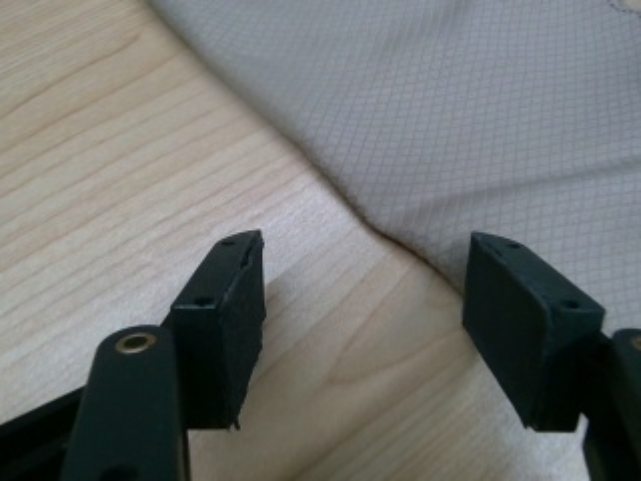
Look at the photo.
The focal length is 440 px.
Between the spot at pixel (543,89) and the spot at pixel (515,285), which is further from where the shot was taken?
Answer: The spot at pixel (543,89)
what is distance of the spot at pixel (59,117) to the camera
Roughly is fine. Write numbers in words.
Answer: Thirteen centimetres
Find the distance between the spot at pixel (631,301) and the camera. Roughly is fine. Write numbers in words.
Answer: Nine centimetres
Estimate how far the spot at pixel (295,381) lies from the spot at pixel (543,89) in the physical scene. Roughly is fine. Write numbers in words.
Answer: Eleven centimetres
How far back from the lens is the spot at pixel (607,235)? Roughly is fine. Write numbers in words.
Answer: Ten centimetres
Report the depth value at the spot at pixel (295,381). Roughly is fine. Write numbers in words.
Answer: Ten centimetres
